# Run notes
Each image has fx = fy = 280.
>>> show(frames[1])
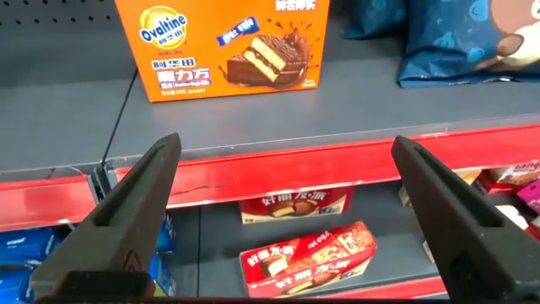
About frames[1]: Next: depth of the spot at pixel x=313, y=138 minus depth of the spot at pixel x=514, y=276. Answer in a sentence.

It's 18.4 centimetres deeper.

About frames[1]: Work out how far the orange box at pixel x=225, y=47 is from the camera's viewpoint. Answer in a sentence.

It's about 26.0 centimetres away.

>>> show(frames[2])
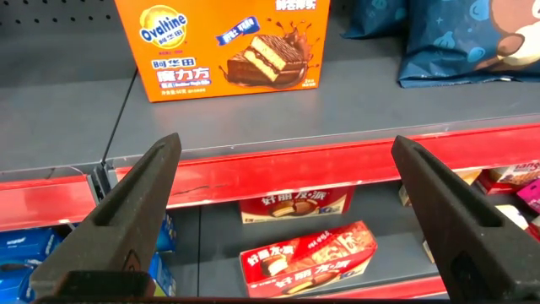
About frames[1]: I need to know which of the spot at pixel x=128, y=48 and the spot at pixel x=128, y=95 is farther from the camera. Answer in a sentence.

The spot at pixel x=128, y=48, it's more distant.

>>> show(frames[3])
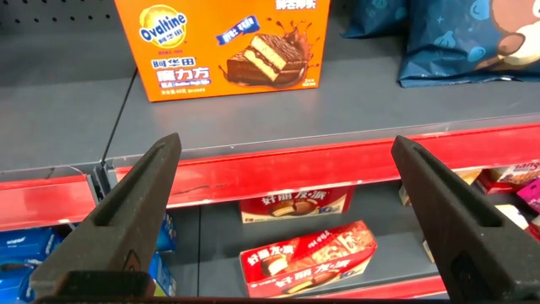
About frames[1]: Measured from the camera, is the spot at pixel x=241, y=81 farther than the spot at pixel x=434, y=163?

Yes

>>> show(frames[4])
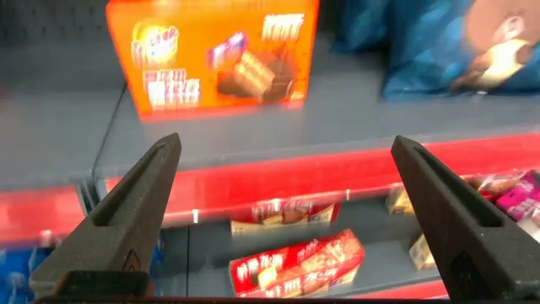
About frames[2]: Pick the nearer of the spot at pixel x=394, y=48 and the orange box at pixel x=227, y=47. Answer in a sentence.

The orange box at pixel x=227, y=47 is the nearer one.

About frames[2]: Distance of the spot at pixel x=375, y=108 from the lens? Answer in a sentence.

Its depth is about 27.8 centimetres.

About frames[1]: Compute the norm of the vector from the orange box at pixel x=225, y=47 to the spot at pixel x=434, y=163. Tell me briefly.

roughly 21.5 centimetres

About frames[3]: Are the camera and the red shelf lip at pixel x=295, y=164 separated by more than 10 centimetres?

Yes

